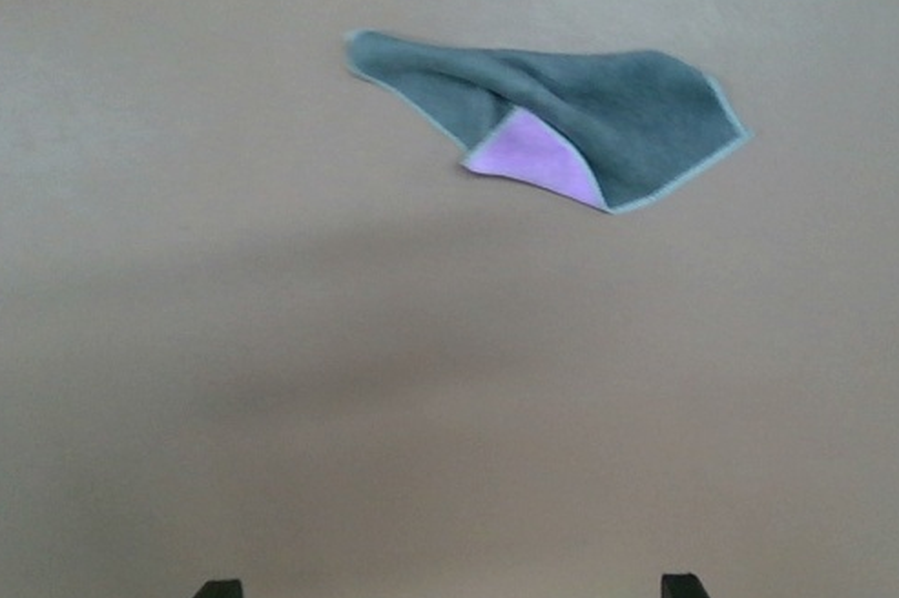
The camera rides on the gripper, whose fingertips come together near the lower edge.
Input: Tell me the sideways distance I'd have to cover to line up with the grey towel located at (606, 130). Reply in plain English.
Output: To be in line with the grey towel, the fingertips should slide 94 millimetres to the right.
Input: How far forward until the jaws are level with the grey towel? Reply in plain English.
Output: The approach depth from the fingertips to the grey towel is about 405 millimetres.
